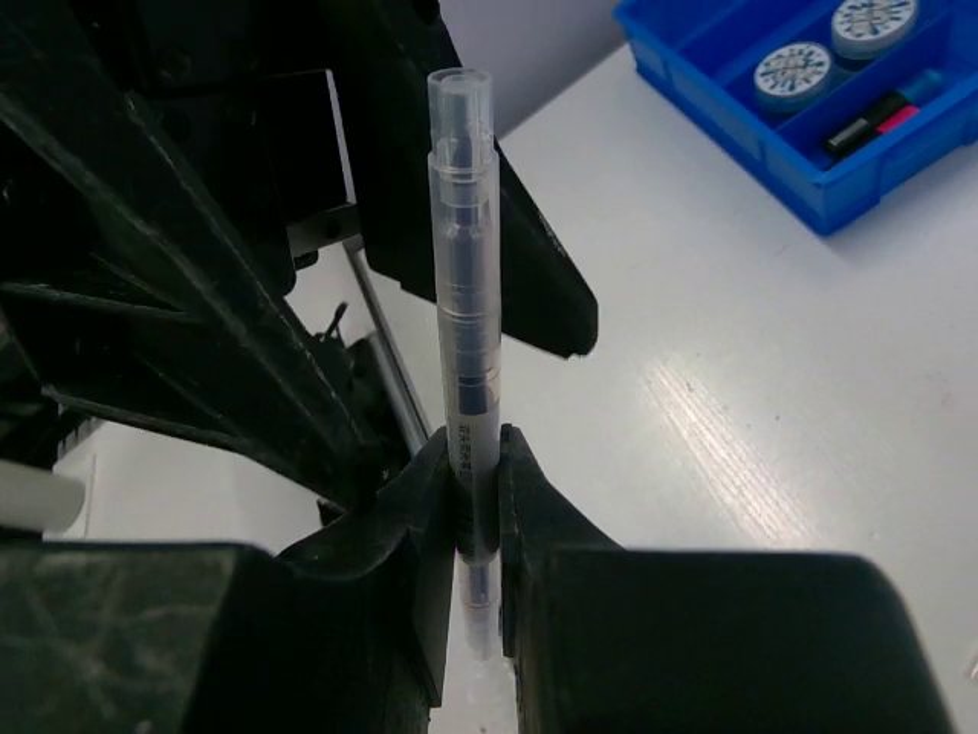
- is the blue-white disc seen at (x=792, y=75) over 80 mm wide
= no
- Measure how far the blue-white disc seen at (x=792, y=75) and the blue tray seen at (x=697, y=49) are from each other. Measure in millimeters. Leave out the unit.
= 136
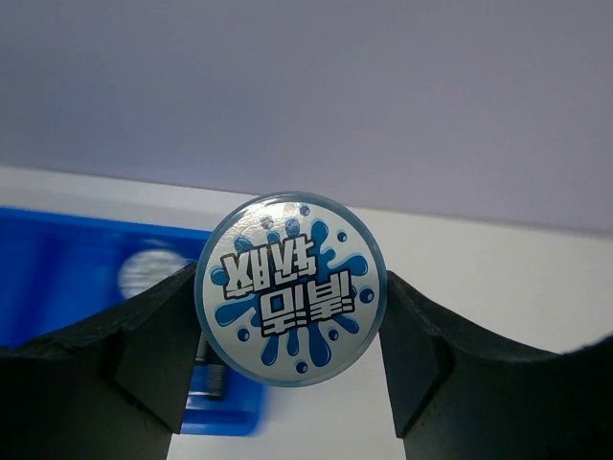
- is the round blue-white disc seen at (x=290, y=287) over 100 mm wide
= no
- Measure how far the round blue-white disc seen at (x=290, y=287) and the blue tray seen at (x=69, y=267) are from each other. Measure in millimeters. Leave out the unit.
= 424
